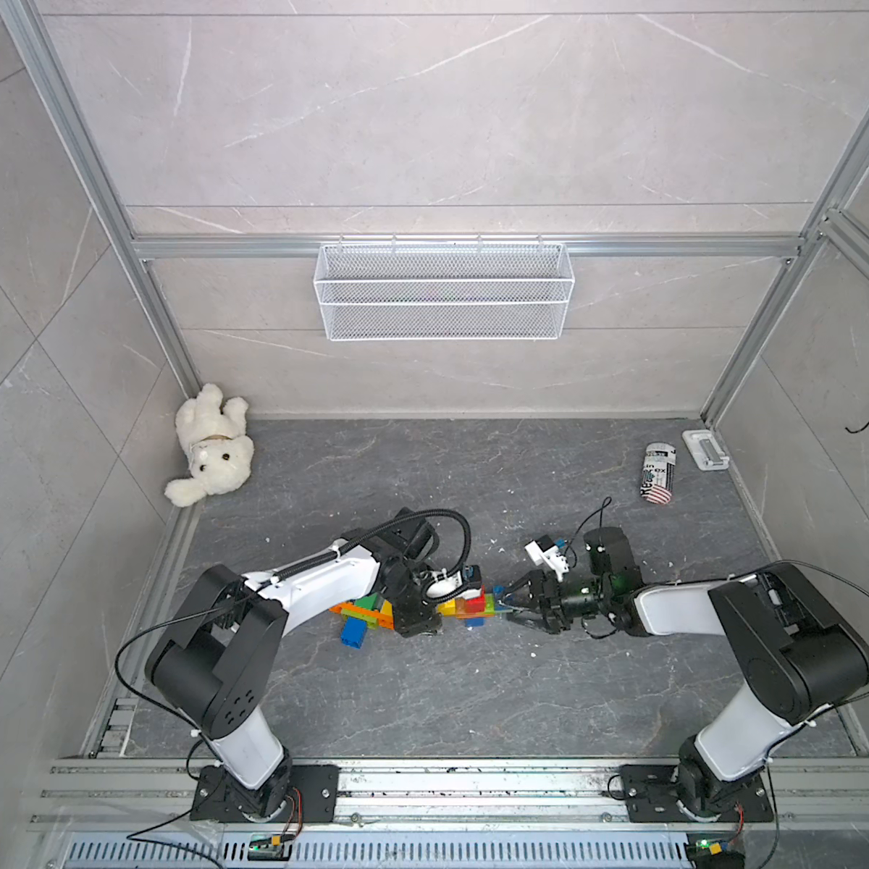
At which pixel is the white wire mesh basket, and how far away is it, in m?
(522, 298), 0.955 m
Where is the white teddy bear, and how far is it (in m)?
(212, 433), 1.093 m
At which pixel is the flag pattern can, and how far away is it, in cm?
(659, 456), 111.2 cm
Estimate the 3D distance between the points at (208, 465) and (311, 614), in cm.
60.2
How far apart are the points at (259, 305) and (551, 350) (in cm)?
61.1
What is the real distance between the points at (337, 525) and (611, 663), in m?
0.559
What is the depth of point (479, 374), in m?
1.174
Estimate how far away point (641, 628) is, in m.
0.703
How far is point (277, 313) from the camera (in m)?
1.051
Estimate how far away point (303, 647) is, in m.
0.895
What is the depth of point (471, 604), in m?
0.838
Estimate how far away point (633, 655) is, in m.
0.881
